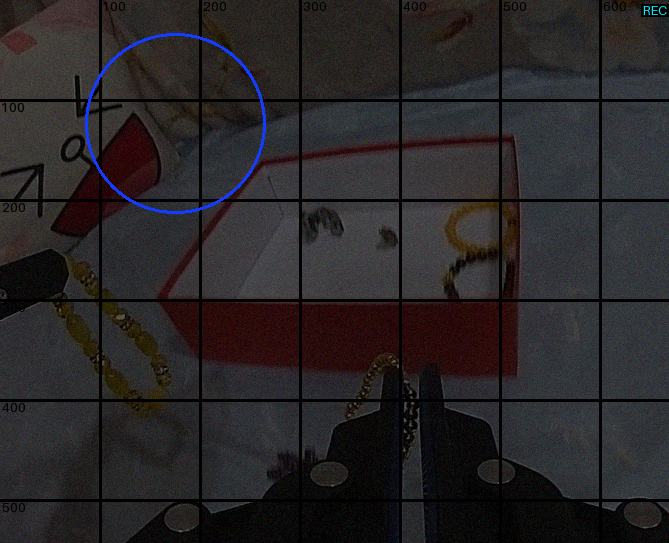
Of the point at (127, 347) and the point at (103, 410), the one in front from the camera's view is the point at (103, 410).
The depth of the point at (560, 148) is 38.8 centimetres.
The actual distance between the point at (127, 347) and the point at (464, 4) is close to 47.8 centimetres.
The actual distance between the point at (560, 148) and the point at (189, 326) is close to 35.1 centimetres.
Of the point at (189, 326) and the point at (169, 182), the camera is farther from the point at (169, 182).
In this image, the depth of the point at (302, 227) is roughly 42.3 centimetres.
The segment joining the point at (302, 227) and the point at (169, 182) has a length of 26.5 centimetres.
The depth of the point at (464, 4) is 43.6 centimetres.
